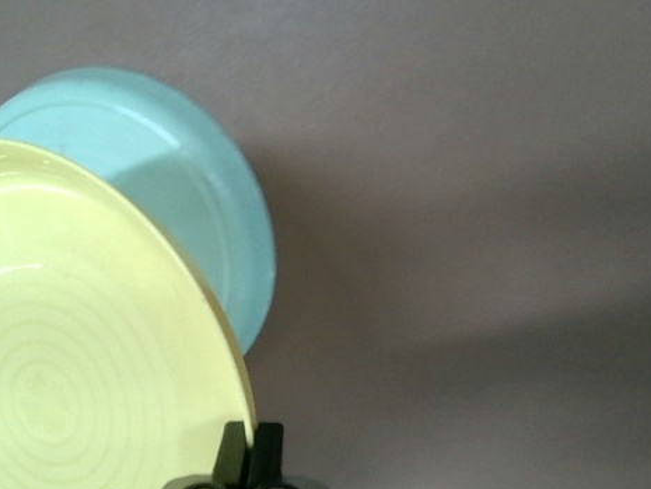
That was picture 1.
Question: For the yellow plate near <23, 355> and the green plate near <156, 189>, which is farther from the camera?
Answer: The green plate

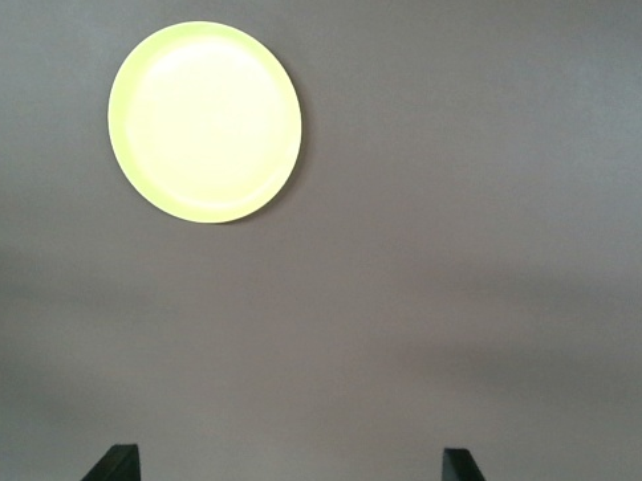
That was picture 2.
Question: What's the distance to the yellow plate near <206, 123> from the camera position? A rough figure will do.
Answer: Roughly 51 centimeters

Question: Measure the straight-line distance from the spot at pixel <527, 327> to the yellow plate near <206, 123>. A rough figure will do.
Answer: Roughly 39 centimeters

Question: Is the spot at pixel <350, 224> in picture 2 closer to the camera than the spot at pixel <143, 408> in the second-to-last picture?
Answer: No

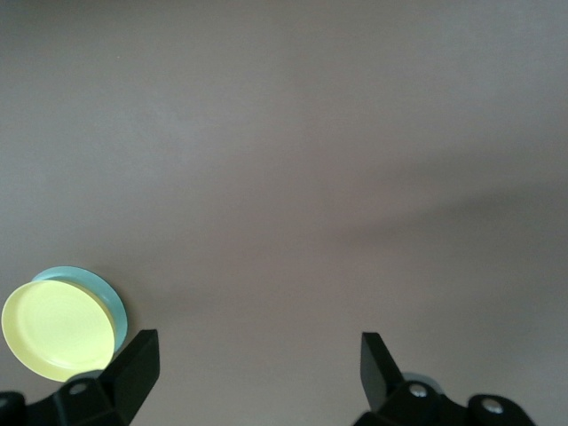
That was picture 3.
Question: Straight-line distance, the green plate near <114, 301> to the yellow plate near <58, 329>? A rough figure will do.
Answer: Roughly 11 centimeters

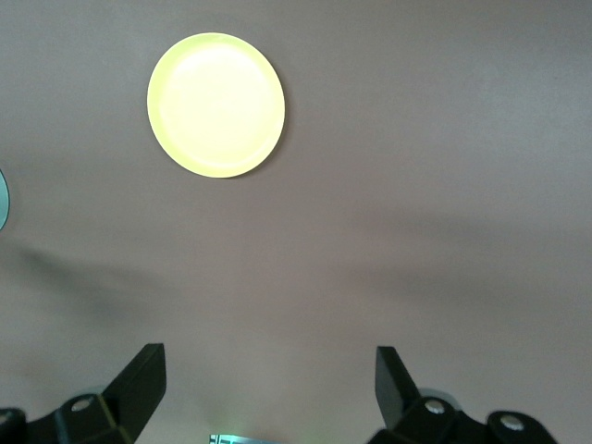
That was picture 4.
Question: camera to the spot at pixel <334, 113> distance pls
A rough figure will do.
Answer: Roughly 49 centimeters

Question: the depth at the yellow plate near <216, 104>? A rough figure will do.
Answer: Roughly 49 centimeters

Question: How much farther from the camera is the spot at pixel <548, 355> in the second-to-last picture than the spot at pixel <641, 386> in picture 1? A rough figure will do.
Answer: 29 centimeters

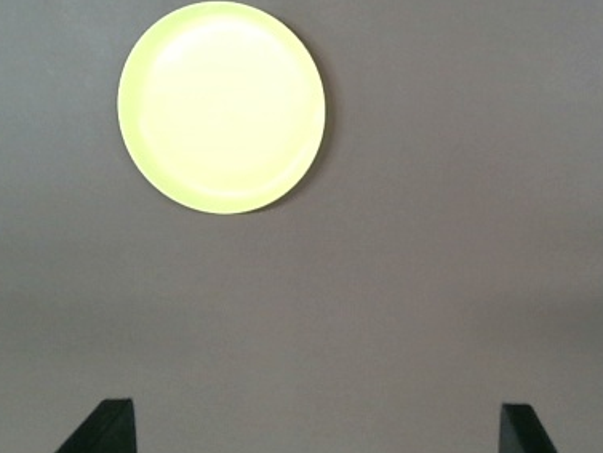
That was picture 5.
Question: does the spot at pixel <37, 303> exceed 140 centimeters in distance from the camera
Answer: No

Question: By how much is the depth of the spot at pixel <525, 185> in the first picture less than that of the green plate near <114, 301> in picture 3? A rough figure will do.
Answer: 32 centimeters

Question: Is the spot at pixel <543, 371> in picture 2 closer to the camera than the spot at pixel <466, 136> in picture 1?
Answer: No

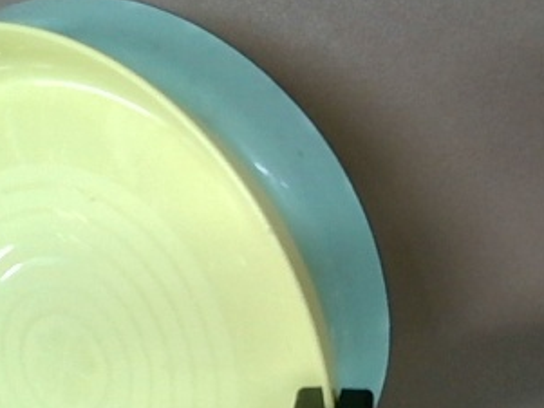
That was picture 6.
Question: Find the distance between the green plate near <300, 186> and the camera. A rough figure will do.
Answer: Roughly 18 centimeters

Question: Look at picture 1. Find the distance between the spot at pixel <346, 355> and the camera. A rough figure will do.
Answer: Roughly 27 centimeters

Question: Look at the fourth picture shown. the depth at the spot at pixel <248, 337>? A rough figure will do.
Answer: Roughly 59 centimeters

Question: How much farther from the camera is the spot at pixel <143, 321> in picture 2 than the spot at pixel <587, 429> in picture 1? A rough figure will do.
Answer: 30 centimeters

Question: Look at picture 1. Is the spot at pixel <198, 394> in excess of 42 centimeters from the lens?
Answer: No

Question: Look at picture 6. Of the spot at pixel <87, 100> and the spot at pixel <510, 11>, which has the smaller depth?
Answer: The spot at pixel <510, 11>

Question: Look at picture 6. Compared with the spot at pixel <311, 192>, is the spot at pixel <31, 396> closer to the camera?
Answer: No

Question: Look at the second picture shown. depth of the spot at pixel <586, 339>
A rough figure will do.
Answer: Roughly 54 centimeters

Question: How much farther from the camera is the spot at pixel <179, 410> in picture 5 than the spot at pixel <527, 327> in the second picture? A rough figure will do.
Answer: 10 centimeters

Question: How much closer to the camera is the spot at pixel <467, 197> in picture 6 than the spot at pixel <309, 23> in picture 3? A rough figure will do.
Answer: 28 centimeters

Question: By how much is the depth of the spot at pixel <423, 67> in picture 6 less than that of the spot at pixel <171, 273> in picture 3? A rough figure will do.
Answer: 38 centimeters

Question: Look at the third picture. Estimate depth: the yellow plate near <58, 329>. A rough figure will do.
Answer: Roughly 57 centimeters

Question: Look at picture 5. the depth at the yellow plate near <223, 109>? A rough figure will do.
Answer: Roughly 56 centimeters

